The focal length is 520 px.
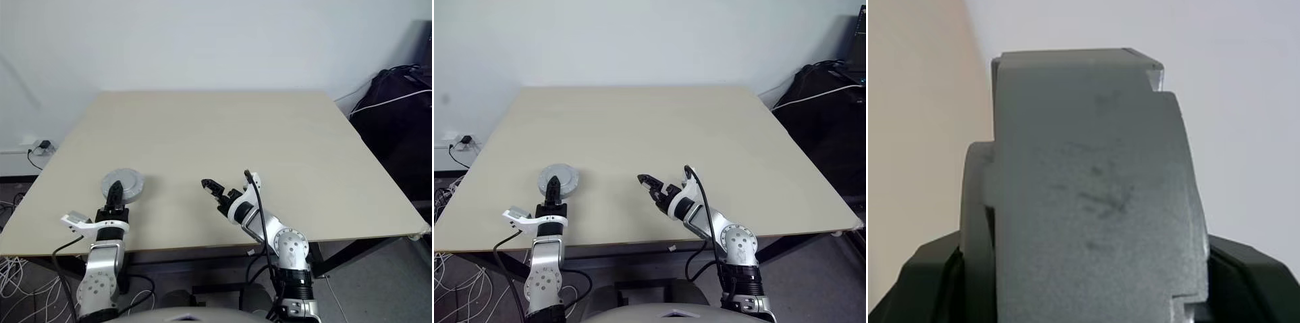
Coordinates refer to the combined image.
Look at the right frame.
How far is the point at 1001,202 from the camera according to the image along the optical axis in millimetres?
70

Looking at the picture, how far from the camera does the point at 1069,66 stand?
0.088 metres

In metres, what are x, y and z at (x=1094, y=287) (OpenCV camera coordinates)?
(0.001, 0.017, 0.068)

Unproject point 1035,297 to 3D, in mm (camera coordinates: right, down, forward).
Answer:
(-6, 18, 66)

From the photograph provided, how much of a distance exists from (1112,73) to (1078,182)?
0.076 feet

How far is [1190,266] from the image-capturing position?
7.0cm

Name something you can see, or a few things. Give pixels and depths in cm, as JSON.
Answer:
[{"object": "edge-on grey assembled motor", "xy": [1090, 283], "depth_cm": 6.8}]

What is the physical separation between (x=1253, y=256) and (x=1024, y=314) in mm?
35

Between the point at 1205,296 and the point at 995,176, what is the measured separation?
0.108 ft

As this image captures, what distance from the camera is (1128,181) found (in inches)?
2.94

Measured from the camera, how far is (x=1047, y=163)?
0.074m

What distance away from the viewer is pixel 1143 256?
70 mm

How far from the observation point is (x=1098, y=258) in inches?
2.73

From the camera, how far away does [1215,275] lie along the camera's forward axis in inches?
2.96
